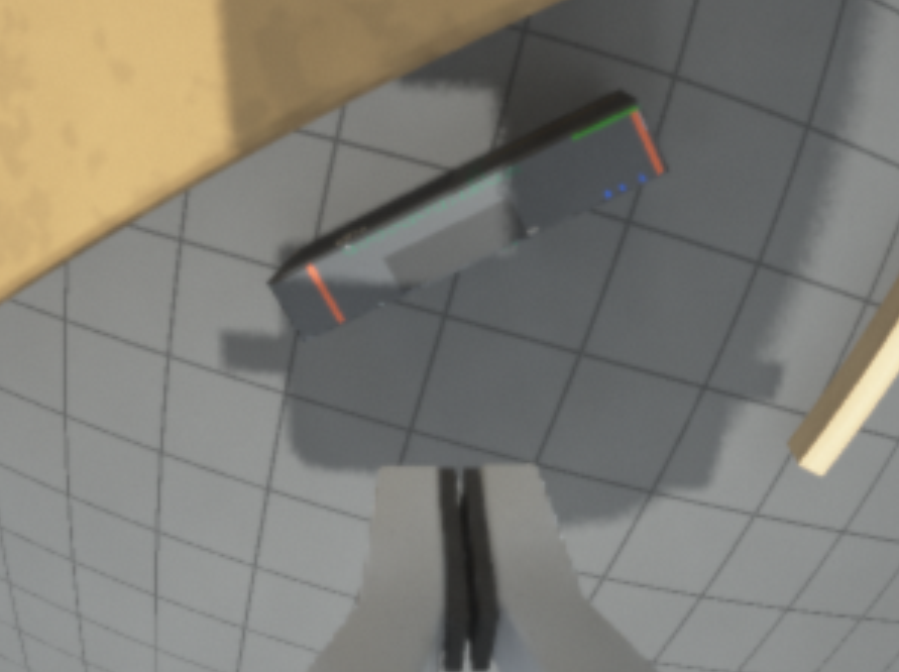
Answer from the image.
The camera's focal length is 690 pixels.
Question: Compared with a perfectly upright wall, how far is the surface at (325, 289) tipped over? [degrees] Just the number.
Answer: 90

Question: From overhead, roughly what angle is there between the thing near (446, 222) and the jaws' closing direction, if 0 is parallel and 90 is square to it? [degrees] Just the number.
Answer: 29

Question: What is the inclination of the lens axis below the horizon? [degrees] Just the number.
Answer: 65

